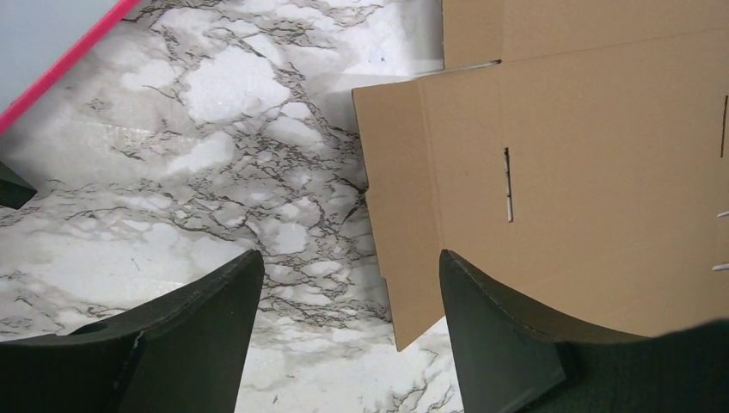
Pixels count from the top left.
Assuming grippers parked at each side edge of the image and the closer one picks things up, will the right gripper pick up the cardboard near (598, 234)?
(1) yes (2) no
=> (1) yes
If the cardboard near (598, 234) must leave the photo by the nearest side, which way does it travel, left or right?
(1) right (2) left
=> (1) right
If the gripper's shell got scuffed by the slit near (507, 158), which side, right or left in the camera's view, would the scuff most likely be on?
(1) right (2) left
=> (1) right
